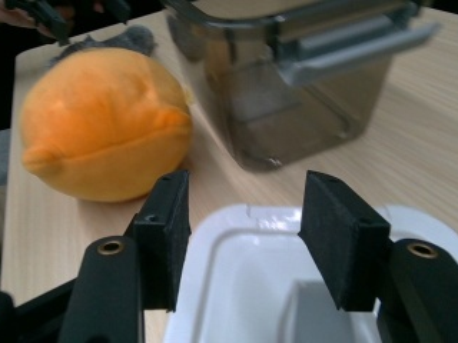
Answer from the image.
The real-world width of the plush at (108, 125) is close to 115 mm.
